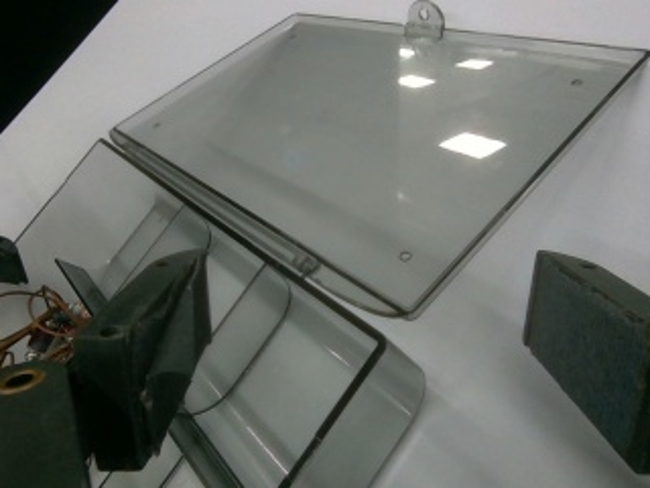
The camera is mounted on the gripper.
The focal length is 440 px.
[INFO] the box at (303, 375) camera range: 15.2 centimeters
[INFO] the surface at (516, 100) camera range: 16.3 centimeters
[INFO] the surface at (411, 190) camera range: 16.7 centimeters
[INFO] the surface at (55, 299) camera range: 20.8 centimeters
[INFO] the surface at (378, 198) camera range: 17.2 centimeters
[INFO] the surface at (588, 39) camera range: 16.1 centimeters
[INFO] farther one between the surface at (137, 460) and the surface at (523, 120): The surface at (523, 120)
